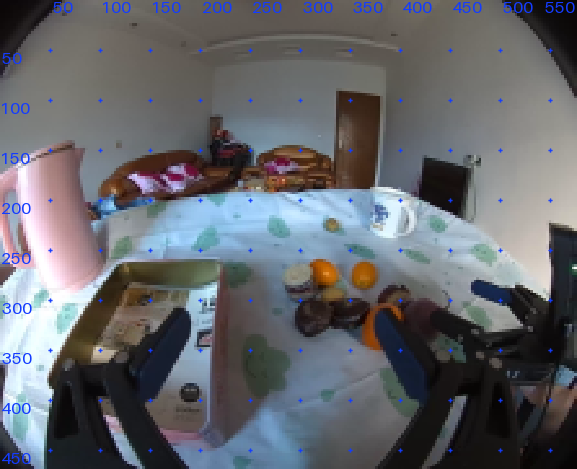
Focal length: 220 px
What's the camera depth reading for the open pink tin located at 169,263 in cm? 24.7
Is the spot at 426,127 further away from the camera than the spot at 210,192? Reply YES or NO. NO
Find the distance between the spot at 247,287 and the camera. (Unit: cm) 27.9
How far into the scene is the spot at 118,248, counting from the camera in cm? 34.2
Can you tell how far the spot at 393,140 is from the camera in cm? 311.3
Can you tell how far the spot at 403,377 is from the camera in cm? 6.9
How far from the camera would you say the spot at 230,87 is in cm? 367.5
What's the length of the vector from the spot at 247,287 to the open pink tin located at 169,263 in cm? 10.4
